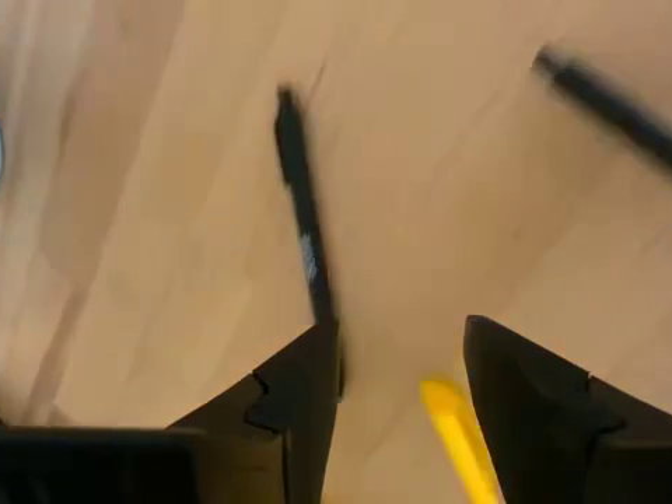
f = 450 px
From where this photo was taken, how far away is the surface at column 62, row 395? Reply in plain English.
Roughly 31.8 centimeters.

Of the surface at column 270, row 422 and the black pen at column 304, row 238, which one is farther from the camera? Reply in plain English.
I'd go with the black pen at column 304, row 238.

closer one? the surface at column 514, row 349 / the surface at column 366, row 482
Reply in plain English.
That would be the surface at column 514, row 349.

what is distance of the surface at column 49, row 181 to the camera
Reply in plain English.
Maybe 27.7 centimeters.

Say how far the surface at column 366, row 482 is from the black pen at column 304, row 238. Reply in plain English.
They're about 13.2 centimeters apart.

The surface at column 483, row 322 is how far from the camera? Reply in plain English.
I'd say 10.0 centimeters.

